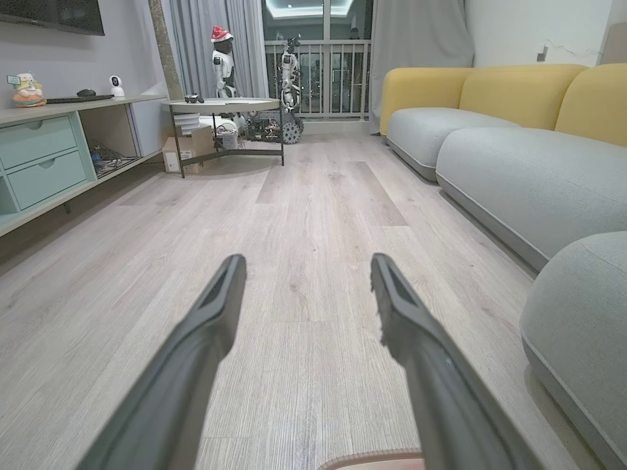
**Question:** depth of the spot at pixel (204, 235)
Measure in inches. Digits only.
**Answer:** 53.5

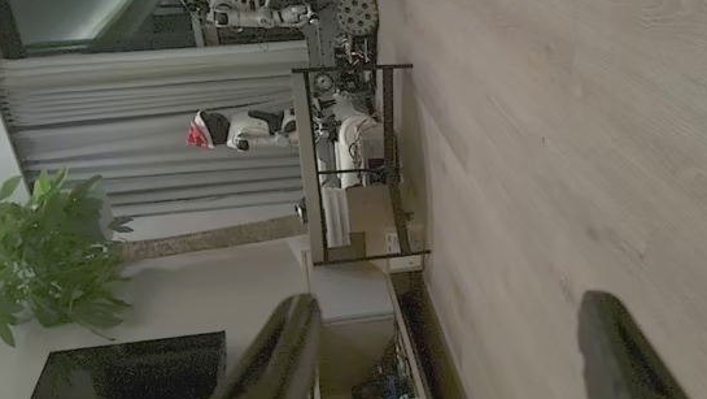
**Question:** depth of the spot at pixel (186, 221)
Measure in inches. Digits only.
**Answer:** 153.0

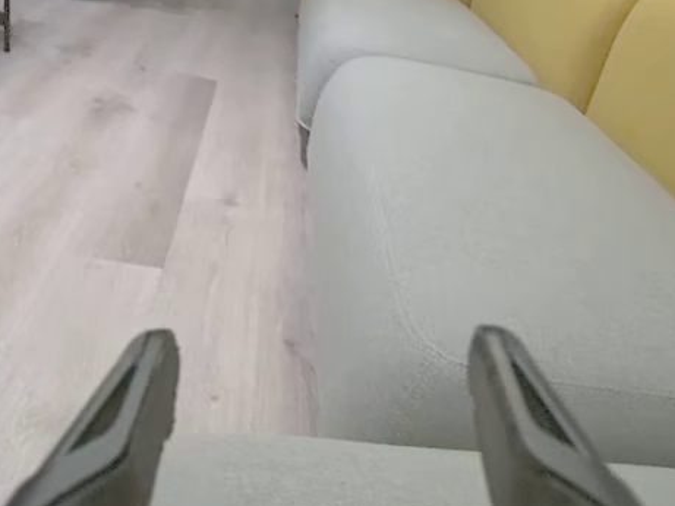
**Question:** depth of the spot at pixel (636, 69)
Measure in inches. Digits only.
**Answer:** 60.5

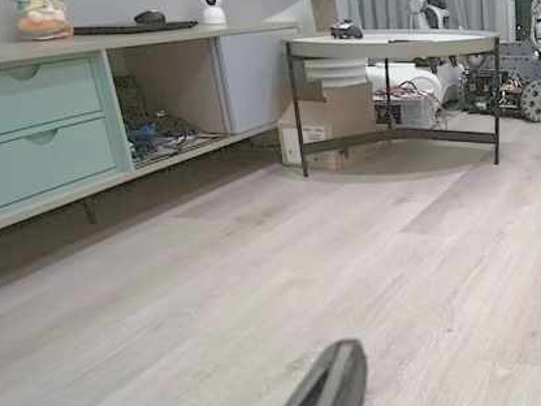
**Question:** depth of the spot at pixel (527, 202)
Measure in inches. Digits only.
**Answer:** 74.7

